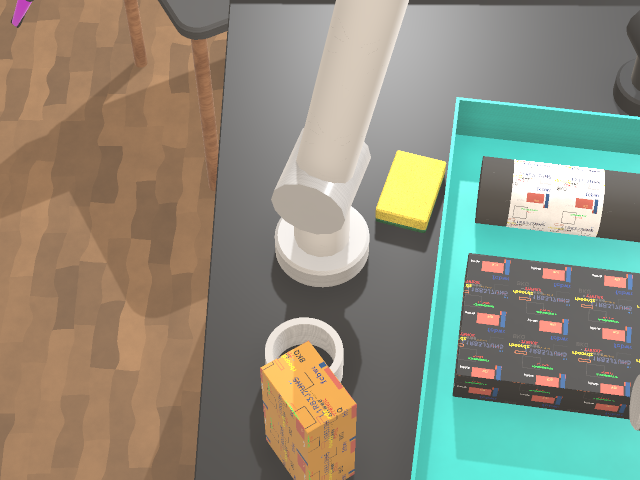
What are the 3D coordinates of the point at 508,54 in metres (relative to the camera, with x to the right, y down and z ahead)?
(0.275, -0.270, 1.901)

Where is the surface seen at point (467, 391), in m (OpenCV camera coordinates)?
(0.176, 0.181, 1.558)

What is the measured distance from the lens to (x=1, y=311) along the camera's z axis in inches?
96.86

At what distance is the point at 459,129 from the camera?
180.1 cm

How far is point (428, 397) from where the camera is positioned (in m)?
1.57

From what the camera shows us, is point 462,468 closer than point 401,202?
Yes

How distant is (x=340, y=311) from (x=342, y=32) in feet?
1.46

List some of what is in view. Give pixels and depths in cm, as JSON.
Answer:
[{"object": "sponge", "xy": [410, 191], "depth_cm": 172.4}]

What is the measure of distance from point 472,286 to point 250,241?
1.005 ft

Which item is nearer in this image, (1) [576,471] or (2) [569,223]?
(1) [576,471]

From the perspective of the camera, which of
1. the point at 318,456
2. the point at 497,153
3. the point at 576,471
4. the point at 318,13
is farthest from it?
the point at 318,13

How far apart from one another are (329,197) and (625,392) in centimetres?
41.1

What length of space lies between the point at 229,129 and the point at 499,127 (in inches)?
14.71

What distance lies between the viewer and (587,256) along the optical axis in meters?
1.69

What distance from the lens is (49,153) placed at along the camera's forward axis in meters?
2.68

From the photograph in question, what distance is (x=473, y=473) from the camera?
1.52 metres

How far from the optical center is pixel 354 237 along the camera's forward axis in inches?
65.81

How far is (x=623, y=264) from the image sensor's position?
168.4cm
